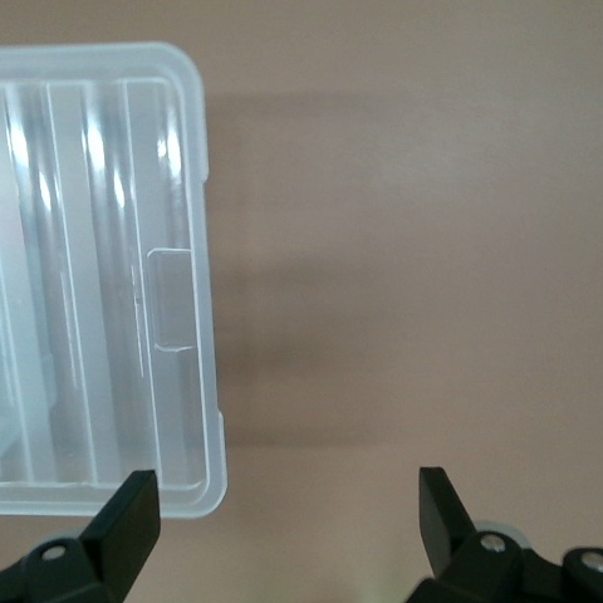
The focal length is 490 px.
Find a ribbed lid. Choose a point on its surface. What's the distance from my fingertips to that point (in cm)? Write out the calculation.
Where the fingertips would meet: pixel (289, 480), depth ≈ 16.4 cm
Ribbed lid: pixel (68, 277), depth ≈ 44.1 cm
Forward = object depth - fingertip depth = 44.1 - 16.4 = 27.7 cm
Right of the fingertips ≈ -22.0 cm
Down from the fingertips ≈ -8.4 cm
Distance = √(forward² + right² + down²) = √(27.7² + (-22.0)² + (-8.4)²) = 36.4 cm
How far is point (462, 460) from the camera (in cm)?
60.8
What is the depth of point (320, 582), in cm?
65.3
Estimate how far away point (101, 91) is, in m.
0.39
